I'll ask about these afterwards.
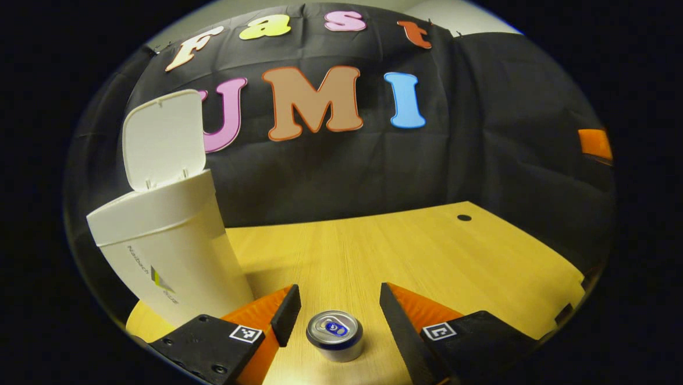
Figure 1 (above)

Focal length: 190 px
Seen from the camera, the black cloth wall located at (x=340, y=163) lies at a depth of 0.617 m.
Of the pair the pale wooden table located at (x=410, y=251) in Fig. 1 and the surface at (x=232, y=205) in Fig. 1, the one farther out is the surface at (x=232, y=205) in Fig. 1.
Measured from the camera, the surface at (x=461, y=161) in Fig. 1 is 0.651 m away.
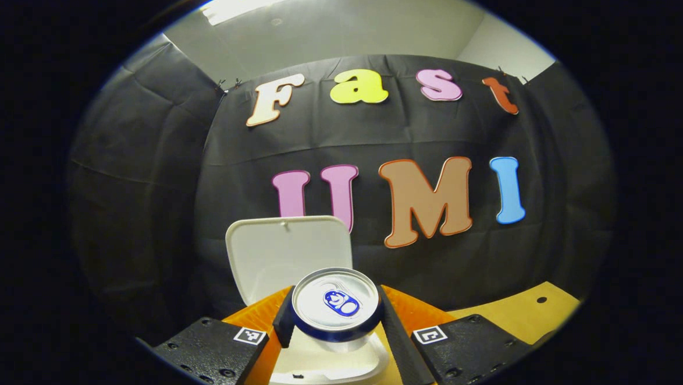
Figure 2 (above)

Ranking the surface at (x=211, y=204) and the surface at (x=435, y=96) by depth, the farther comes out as the surface at (x=211, y=204).
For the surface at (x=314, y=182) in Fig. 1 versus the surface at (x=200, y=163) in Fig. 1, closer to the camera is the surface at (x=200, y=163) in Fig. 1.
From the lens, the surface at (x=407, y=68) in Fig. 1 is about 0.516 m away.
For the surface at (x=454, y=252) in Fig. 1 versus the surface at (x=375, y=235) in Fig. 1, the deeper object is the surface at (x=375, y=235) in Fig. 1.
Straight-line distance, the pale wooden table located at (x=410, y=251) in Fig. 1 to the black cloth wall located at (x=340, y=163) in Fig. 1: 0.385 m.
